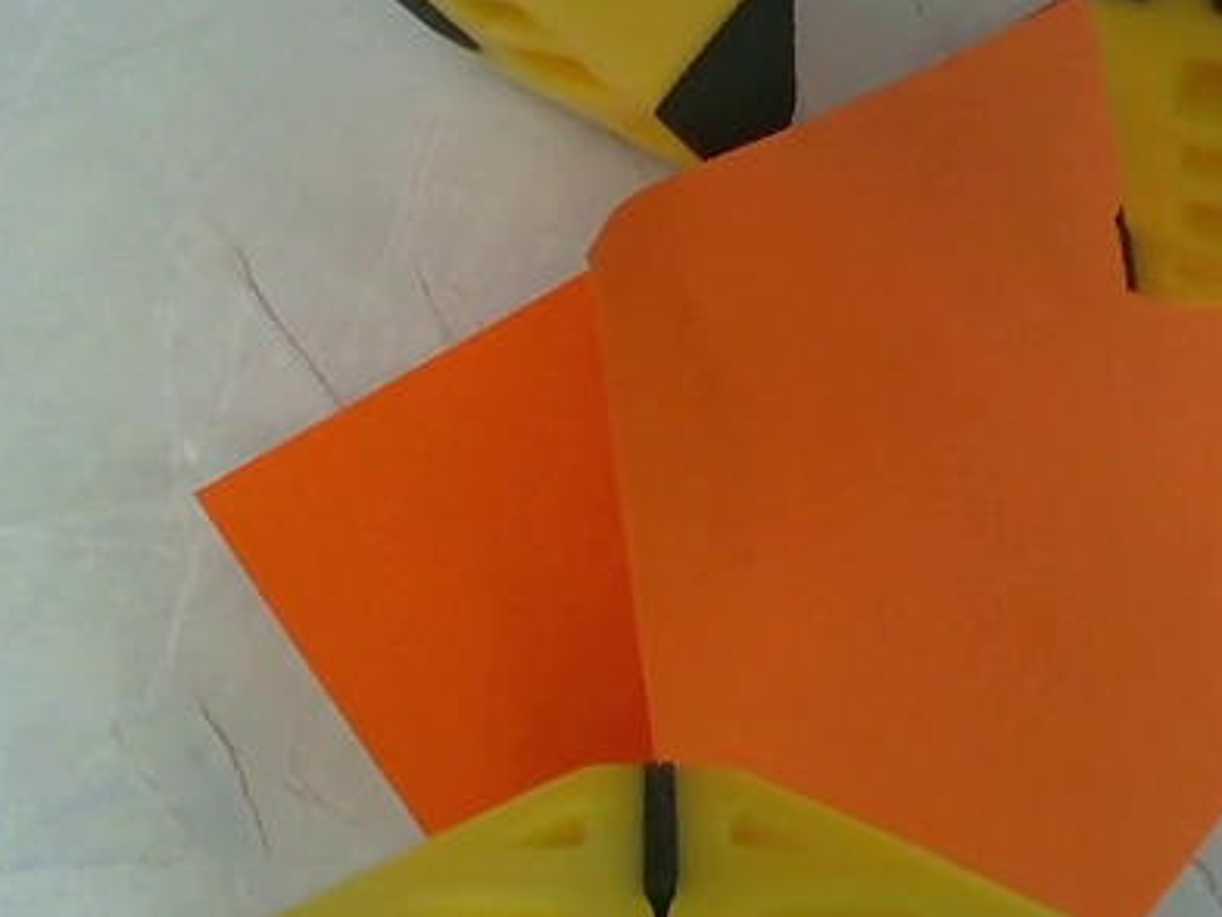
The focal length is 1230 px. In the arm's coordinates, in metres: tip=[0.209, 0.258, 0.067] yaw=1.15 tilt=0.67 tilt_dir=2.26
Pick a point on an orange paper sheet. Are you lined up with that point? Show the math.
Orange paper sheet: pixel (1008, 544)
Spot straight below the gripper: (533, 752)
Offset right in the image ≈ 0.056 m
Offset up in the image ≈ 0.021 m
Image right, in the arm's axes = (cos(yaw), sin(yaw)) = (cos(1.15), sin(1.15)) = (0.408, 0.913)
Image up, in the arm's axes = (-sin(yaw), cos(yaw)) = (-0.913, 0.408)
Move = offset right * image right + offset up * image up = 0.056 * (0.408, 0.913) + 0.021 * (-0.913, 0.408) = (0.004, 0.060) m
Goal = tip + move = (0.209, 0.258) + (0.004, 0.060) = (0.213, 0.318) m
Length of the move = sqrt(0.004^2 + 0.060^2) = 0.060 m
Lined up (within 0.02 m)? 0.060 >= 0.02, so no
